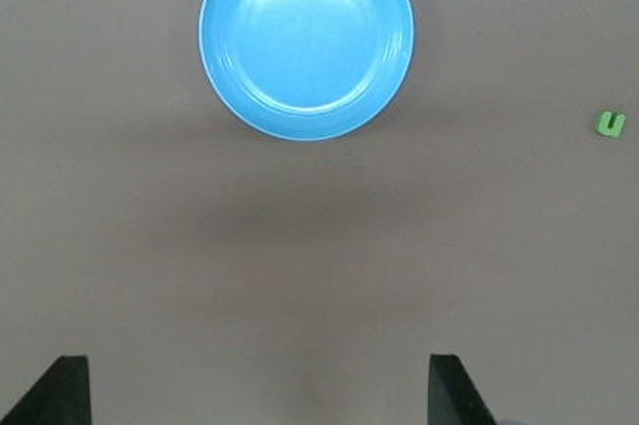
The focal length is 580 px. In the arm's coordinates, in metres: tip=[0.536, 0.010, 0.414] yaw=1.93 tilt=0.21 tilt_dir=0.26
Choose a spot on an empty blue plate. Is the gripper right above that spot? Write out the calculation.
Empty blue plate: at (306, 33)
Spot straight below the gripper: (294, 92)
Gap right in the picture ≈ 0.013 m
Gap up in the picture ≈ 0.055 m
Picture right, in the arm's axes = (cos(yaw), sin(yaw)) = (cos(1.93), sin(1.93)) = (-0.352, 0.936)
Picture up, in the arm's axes = (-sin(yaw), cos(yaw)) = (-0.936, -0.352)
Move = gap right * picture right + gap up * picture up = 0.013 * (-0.352, 0.936) + 0.055 * (-0.936, -0.352) = (-0.056, -0.007) m
Goal = tip + move = (0.536, 0.010) + (-0.056, -0.007) = (0.480, 0.003) m
Length of the move = sqrt((-0.056)^2 + (-0.007)^2) = 0.056 m
Lined up (within 0.02 m)? 0.056 >= 0.02, so no
